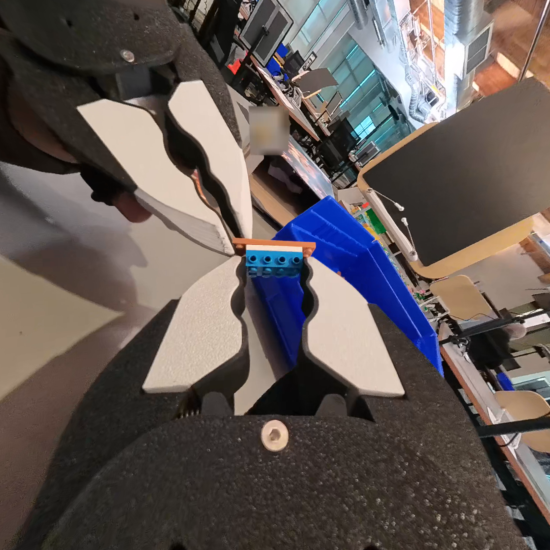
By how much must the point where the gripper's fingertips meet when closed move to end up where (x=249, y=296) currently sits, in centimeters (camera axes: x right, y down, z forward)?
(-3.4, 3.8, 16.7)

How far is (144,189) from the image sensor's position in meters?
0.109

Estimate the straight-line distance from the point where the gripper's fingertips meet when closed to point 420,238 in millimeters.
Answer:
529

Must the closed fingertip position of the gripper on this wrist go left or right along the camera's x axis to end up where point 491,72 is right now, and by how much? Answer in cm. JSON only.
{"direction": "right", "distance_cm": 384.2}

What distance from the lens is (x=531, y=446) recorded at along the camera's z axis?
1.357 m

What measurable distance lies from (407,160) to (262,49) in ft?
5.804

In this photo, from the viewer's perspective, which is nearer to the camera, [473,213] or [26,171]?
[26,171]

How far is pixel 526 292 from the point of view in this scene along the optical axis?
16.185 feet

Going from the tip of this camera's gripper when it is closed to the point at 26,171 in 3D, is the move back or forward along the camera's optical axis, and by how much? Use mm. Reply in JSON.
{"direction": "forward", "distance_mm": 53}

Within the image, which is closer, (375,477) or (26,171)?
(375,477)

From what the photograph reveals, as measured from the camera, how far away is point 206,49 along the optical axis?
84.33 inches

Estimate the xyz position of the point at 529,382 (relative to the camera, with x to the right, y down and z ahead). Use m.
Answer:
(2.765, 1.167, 2.509)

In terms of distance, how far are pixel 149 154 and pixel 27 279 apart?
0.137 metres

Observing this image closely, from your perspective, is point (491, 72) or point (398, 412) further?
point (491, 72)

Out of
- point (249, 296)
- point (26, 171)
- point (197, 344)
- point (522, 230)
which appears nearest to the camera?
point (197, 344)

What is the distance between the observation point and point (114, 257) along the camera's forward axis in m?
0.212

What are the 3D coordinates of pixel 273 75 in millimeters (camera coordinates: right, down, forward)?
(-11, -2188, 2531)

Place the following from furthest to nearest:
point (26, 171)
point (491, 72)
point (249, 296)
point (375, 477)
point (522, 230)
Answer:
point (491, 72)
point (522, 230)
point (249, 296)
point (26, 171)
point (375, 477)

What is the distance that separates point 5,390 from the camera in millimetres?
130

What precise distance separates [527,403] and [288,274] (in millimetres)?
2011

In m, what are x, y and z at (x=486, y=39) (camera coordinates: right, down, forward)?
(2.772, -3.080, 3.024)

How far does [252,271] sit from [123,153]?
0.271 ft

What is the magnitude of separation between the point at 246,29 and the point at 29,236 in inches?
86.97

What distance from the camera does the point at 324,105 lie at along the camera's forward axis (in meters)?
4.142

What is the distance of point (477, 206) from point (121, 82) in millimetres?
655

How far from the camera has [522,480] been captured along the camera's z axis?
4.092ft

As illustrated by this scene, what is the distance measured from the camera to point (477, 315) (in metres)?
1.528
